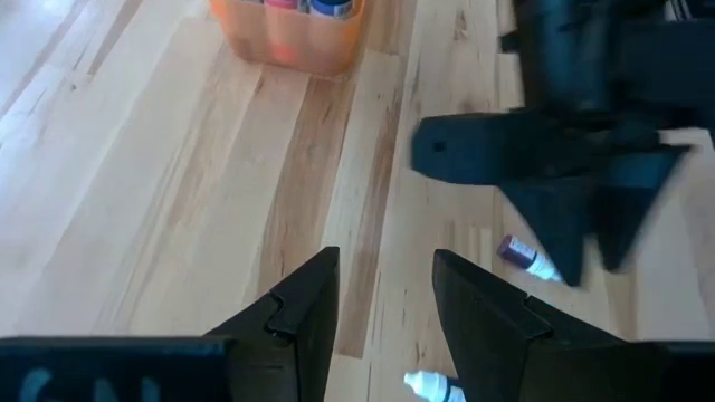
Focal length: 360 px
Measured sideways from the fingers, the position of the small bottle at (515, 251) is 0.106 metres right.
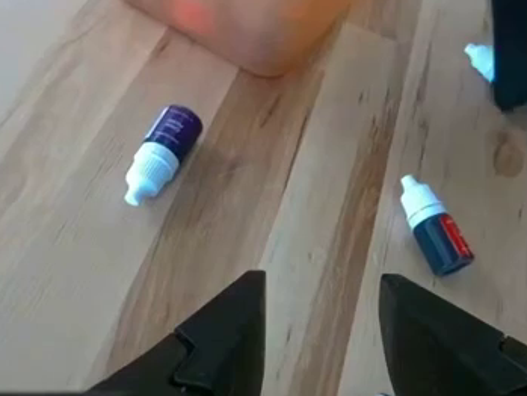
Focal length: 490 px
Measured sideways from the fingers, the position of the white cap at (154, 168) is 0.064 metres left.
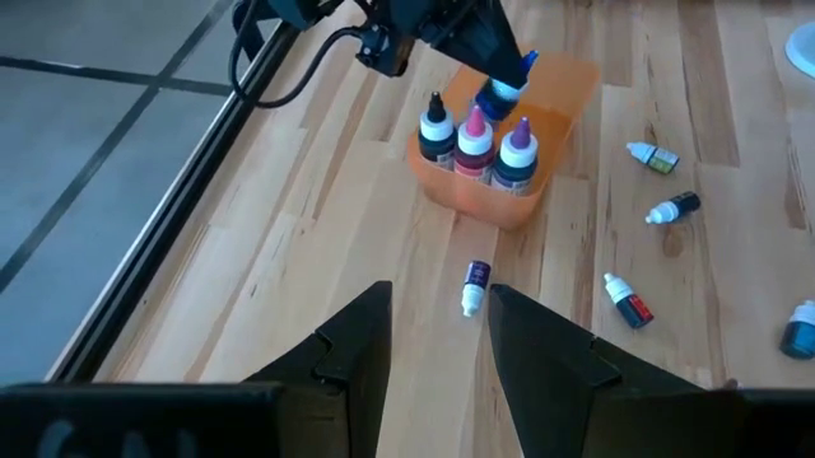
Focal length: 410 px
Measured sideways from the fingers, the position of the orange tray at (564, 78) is 0.158 metres right.
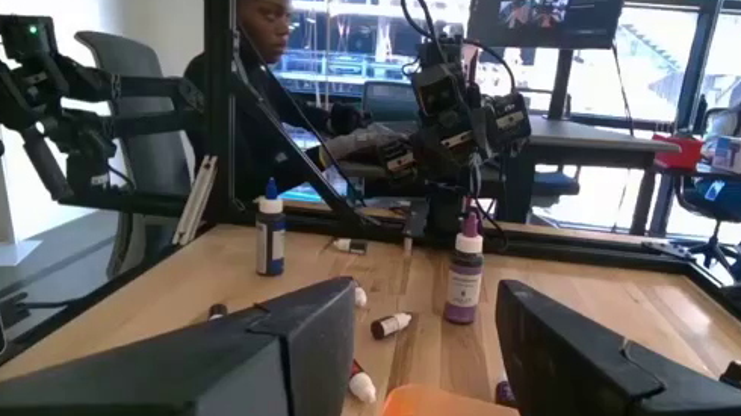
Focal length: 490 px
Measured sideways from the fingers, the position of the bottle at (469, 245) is 0.075 metres right.
